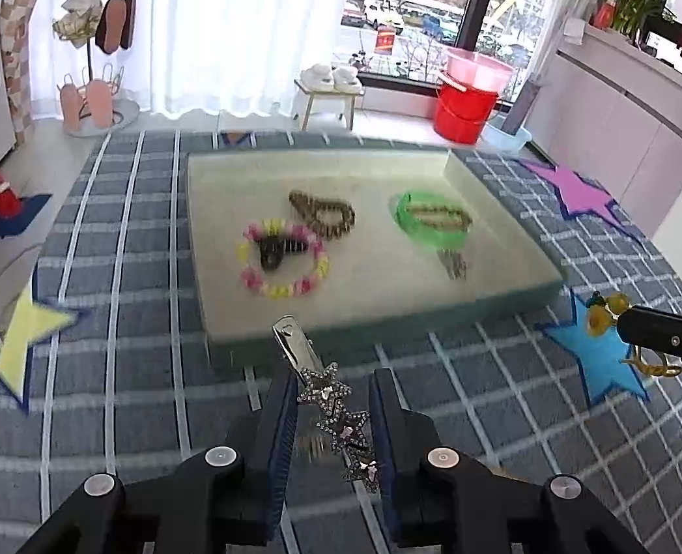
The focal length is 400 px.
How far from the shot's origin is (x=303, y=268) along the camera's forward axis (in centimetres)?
29.3

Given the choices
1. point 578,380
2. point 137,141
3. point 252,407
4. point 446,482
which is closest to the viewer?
point 446,482

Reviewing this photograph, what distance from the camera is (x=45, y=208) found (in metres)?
1.057

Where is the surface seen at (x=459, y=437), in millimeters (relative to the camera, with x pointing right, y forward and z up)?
(72, 222, -97)

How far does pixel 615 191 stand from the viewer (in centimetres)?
151.4

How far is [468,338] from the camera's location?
0.280 m

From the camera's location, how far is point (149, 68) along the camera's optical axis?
4.851ft

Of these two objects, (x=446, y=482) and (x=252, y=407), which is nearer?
(x=446, y=482)

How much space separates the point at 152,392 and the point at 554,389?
27.2cm

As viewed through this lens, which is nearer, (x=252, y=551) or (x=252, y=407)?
(x=252, y=551)

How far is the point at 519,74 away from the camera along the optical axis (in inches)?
77.43

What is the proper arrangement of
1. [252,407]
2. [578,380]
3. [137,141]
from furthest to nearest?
[137,141]
[578,380]
[252,407]

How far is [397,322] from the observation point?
24.6 cm

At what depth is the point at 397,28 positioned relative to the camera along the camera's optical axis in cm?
175.4

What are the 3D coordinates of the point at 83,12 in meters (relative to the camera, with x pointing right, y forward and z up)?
(-1.001, 1.075, 1.040)

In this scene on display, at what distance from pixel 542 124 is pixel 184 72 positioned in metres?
1.871

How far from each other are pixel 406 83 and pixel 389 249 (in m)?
1.894

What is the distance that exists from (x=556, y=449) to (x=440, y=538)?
214mm

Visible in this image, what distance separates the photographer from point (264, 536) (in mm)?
61

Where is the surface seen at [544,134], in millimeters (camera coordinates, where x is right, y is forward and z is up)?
(1131, 1932, 789)

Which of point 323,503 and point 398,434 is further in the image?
point 323,503

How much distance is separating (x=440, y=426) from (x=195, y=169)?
0.290 m

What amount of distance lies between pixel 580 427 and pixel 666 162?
1.628 m
